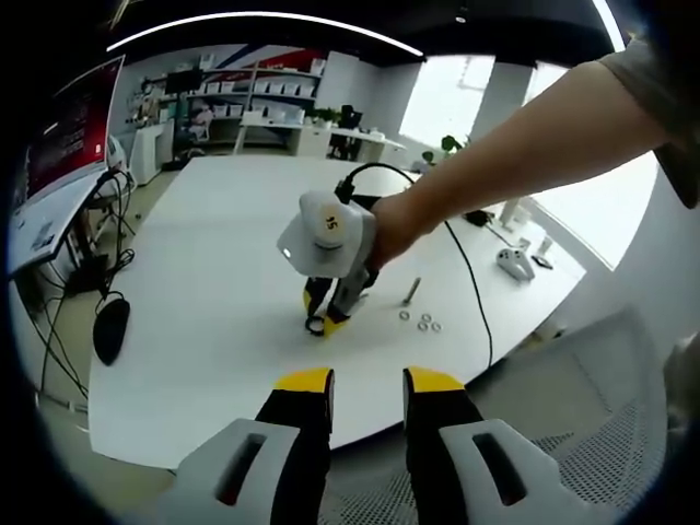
(1) So which is further, the loose bolt seen at [411, 291] or pixel [311, 106]? Tell me briefly.
Solution: It would be pixel [311, 106].
(2) Depth to the white table seen at [219, 328], please. Tell me briefly.
Solution: The camera is 10.7 inches from the white table seen at [219, 328].
(3) How far from the camera would you say pixel [467, 427] is? Tell me briefly.
Solution: About 2.3 inches from the camera.
(4) Estimate how far from the lens pixel [266, 354] is. Tell me briefly.
Solution: That's 10.6 inches.
(5) If you measured straight from the white table seen at [219, 328] to the loose bolt seen at [411, 291] with a ruler, what would you get? Tell me briefly.
Solution: 12.5 inches
